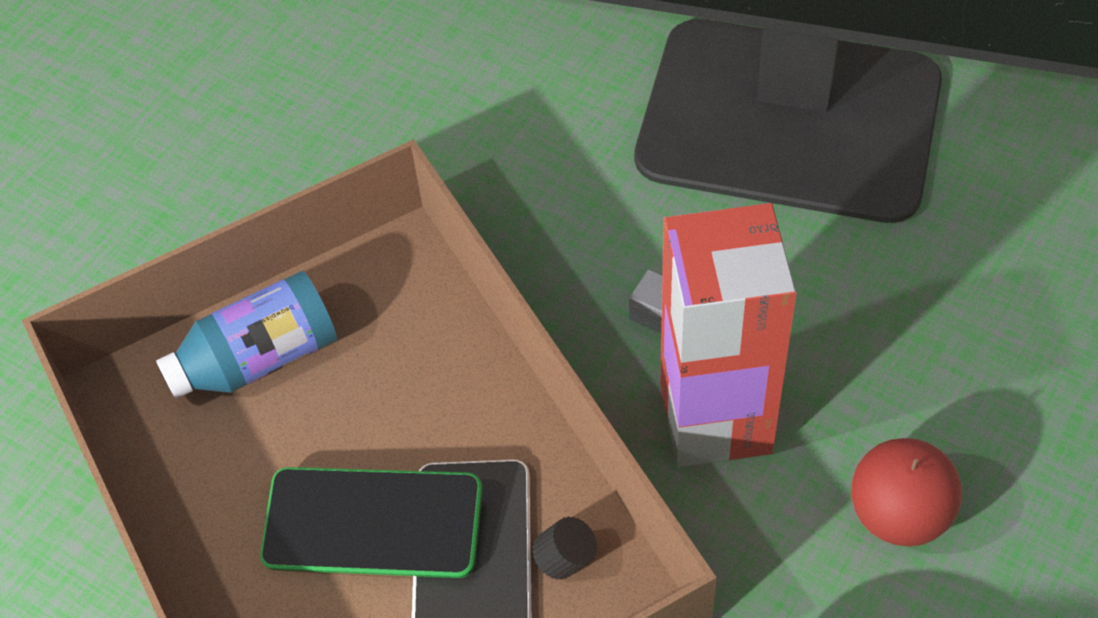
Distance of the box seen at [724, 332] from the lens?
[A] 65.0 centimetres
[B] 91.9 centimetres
B
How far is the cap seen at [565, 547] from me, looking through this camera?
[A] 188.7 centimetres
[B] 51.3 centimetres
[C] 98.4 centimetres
C
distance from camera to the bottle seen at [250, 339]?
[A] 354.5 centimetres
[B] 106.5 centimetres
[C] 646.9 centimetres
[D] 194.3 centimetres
B
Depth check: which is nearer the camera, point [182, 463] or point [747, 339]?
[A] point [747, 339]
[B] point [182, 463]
A
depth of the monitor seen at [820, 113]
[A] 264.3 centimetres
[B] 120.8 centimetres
B
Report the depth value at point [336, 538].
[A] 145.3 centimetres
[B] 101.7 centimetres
B
